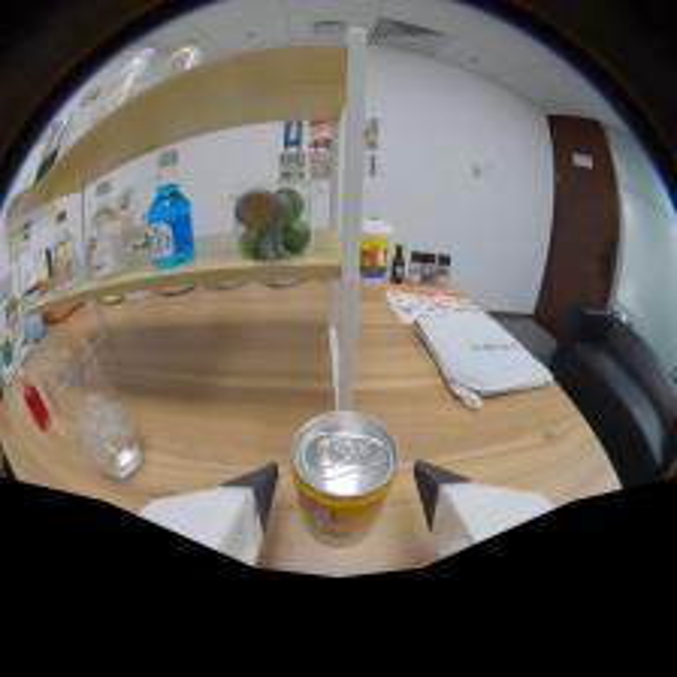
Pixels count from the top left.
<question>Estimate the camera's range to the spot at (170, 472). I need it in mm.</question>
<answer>about 181 millimetres</answer>
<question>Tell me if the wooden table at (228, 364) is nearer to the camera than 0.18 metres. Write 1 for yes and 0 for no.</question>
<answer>0</answer>
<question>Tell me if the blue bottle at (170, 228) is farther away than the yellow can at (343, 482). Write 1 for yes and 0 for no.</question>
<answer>1</answer>
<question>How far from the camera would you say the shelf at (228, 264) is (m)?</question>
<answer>about 0.168 metres</answer>
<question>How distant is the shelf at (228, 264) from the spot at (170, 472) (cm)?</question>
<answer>about 19.1 centimetres</answer>
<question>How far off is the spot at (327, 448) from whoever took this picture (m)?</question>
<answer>about 0.121 metres</answer>
